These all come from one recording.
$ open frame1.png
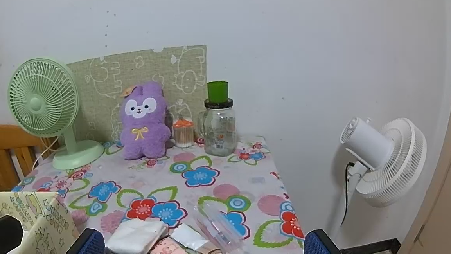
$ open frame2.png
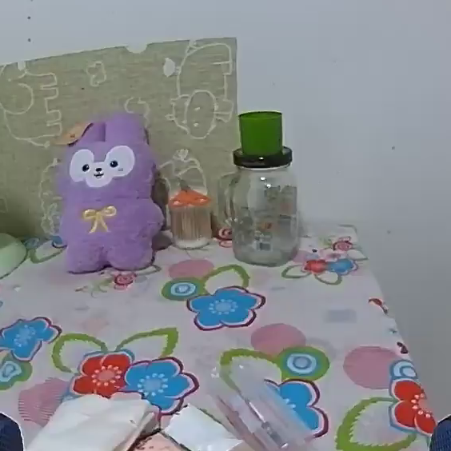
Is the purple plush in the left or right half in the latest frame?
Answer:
left
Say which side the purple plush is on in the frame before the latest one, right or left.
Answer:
left
